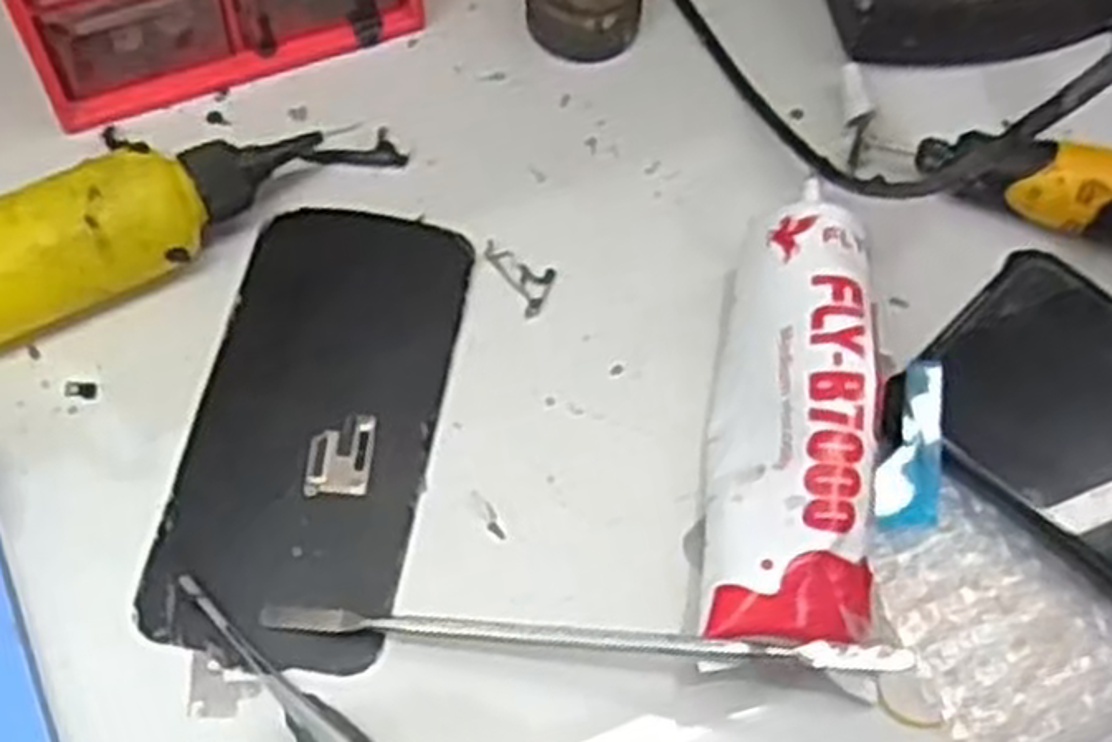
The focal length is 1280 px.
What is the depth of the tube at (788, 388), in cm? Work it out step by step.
Opposite edges: (806, 185), (794, 645)
Actual size ≈ 12.8 cm
Size in the image = √((806 - 794)² + (645 - 185)²) = 460 px
Depth = focal length × actual size / size in the image = 1280 × 12.8 / 460 = 35.6 cm
